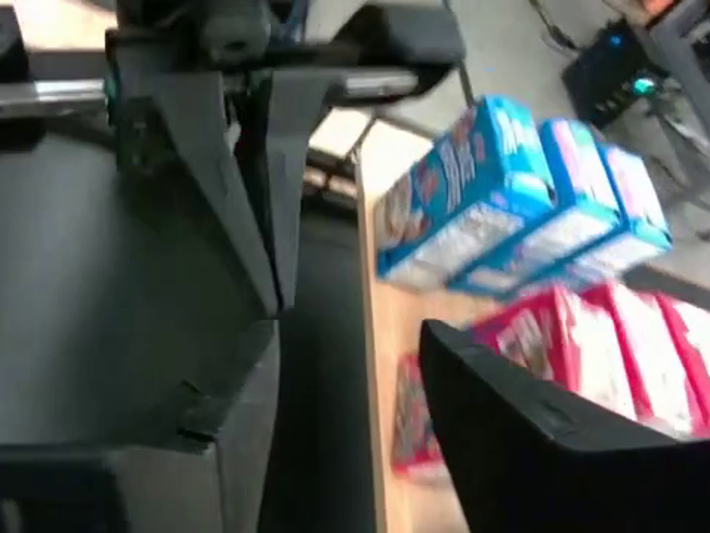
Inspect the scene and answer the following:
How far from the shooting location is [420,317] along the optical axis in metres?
0.352

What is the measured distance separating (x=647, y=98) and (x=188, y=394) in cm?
392.8

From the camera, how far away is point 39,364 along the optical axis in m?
0.340

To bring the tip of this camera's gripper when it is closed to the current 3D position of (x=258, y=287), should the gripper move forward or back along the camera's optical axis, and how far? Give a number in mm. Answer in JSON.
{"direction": "forward", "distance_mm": 39}

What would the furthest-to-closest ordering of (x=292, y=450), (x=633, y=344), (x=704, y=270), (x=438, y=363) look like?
(x=704, y=270) > (x=292, y=450) > (x=633, y=344) > (x=438, y=363)

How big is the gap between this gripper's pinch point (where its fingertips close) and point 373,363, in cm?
21.2

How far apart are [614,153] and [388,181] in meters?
0.162

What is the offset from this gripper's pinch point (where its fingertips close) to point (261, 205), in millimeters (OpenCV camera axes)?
(-33, -38, 49)

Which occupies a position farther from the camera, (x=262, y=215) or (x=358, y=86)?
(x=358, y=86)

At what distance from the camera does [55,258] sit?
0.382 meters

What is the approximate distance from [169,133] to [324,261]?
38.8cm

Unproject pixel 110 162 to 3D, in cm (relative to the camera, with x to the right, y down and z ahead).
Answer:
(-24.0, -10.2, 45.0)

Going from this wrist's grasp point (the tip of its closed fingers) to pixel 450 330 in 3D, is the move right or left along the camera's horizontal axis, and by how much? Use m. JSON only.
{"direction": "right", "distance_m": 0.018}

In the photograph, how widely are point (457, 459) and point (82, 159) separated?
1.532 feet

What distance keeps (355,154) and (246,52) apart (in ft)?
0.853

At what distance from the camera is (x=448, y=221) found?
0.963ft

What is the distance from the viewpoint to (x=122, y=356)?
374 mm

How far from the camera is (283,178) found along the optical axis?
156 millimetres

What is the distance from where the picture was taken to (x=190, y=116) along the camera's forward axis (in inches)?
5.54

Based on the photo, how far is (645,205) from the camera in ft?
1.064

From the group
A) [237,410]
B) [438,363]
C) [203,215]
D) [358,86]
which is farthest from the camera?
[358,86]

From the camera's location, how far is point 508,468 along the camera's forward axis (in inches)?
2.83

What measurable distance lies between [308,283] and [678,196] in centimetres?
320.3

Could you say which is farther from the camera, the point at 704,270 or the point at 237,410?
the point at 704,270

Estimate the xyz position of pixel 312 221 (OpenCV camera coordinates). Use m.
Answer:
(-0.049, -0.051, 0.544)

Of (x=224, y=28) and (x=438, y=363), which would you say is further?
(x=224, y=28)

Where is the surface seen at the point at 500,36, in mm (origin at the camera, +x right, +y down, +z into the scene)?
(961, -1528, 3250)
